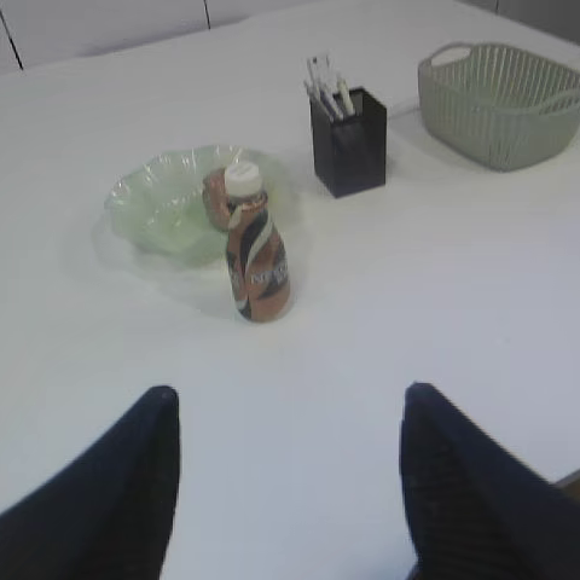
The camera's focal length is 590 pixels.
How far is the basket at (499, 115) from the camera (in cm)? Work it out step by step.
Real size ≈ 21.1 cm
Edge pixels: (418, 74), (572, 133)
Size in the image = √((572 - 418)² + (133 - 74)²) = 165 px
Depth = focal length · real size / size in the image = 590 · 21.1 / 165 = 75.4 cm
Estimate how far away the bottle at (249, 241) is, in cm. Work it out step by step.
Real size ≈ 4.8 cm
Edge pixels: (228, 246), (279, 236)
Size in the image = √((279 - 228)² + (246 - 236)²) = 52 px
Depth = focal length · real size / size in the image = 590 · 4.8 / 52 = 54.5 cm
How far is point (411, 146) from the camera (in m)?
0.832
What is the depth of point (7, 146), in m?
0.945
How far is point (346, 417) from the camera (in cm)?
50.4
